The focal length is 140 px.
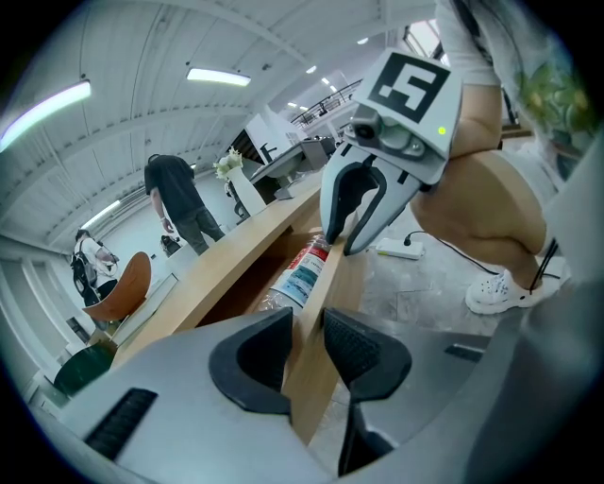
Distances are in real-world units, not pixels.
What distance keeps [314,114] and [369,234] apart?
7.011 meters

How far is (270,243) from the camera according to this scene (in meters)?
0.226

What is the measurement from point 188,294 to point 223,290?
0.287 ft

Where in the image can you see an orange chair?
[127, 283]

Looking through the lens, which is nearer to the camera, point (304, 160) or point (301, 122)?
point (304, 160)

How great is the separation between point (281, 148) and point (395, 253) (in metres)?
3.691

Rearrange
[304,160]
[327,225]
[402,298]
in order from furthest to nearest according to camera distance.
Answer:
[304,160]
[402,298]
[327,225]

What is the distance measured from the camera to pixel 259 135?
140.46 inches

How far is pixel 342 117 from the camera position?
446.6 centimetres

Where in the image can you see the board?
(307, 345)

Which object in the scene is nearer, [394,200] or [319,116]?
[394,200]

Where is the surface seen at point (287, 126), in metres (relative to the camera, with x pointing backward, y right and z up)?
(-4.515, -0.685, 4.293)

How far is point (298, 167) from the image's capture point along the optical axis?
1412mm

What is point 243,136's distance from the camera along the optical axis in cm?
388.1

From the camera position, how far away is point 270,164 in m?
1.277

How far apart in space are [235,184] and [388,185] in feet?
2.203

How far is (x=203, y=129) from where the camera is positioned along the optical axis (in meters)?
2.642

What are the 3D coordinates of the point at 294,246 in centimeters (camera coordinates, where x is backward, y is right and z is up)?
(-30.5, -2.3, -1.4)

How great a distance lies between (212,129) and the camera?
2.919m
